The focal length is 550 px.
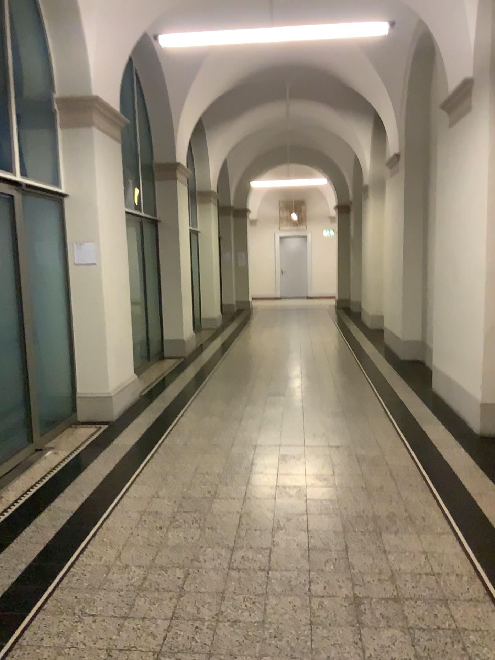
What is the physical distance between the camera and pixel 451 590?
8.25 feet

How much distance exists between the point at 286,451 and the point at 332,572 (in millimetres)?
1691

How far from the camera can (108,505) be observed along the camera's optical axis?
11.4ft

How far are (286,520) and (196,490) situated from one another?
2.40ft

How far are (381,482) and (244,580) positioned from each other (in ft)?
4.62

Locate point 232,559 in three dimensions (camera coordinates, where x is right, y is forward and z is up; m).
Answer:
(-0.07, 2.81, -1.21)

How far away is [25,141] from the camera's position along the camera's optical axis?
14.8ft

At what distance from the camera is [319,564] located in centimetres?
274

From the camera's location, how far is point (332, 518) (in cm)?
321

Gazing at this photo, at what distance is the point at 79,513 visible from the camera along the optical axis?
337cm

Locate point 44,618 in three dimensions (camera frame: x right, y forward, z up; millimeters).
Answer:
(-878, 2379, -1282)

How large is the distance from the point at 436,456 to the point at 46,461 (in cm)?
294

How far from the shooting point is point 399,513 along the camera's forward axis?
325 centimetres

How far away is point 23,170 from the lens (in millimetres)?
4445

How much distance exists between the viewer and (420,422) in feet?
15.9

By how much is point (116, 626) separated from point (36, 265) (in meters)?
3.31

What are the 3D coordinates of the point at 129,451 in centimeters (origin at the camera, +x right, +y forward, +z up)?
(-95, 445, -104)
